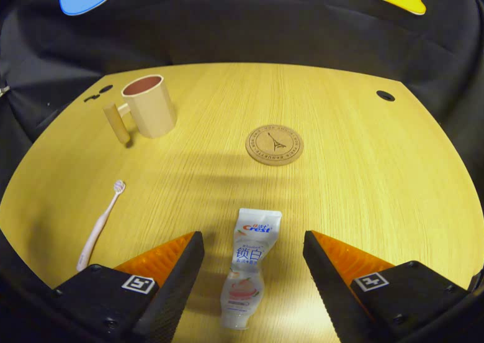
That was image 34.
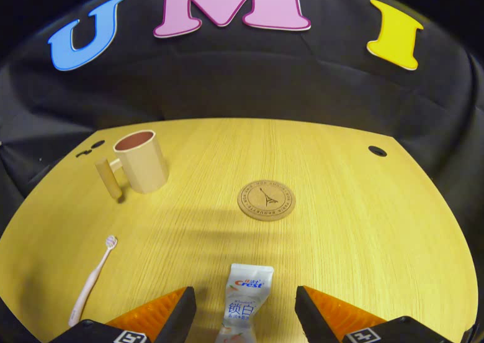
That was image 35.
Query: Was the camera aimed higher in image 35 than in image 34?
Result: yes
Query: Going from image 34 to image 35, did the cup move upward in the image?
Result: no
